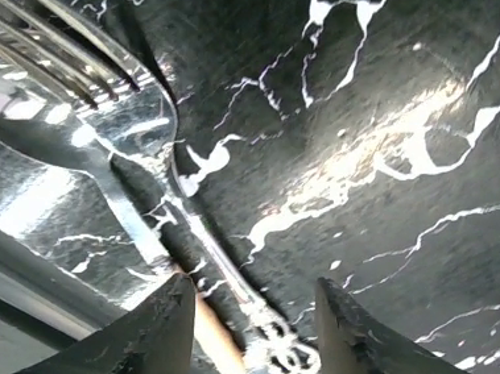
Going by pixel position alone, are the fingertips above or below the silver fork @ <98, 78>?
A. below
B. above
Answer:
A
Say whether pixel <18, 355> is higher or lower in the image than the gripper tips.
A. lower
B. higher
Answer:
A
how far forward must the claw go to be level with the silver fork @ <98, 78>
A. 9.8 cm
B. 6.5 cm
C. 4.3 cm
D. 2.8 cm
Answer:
C
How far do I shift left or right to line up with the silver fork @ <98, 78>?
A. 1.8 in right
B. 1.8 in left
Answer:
B
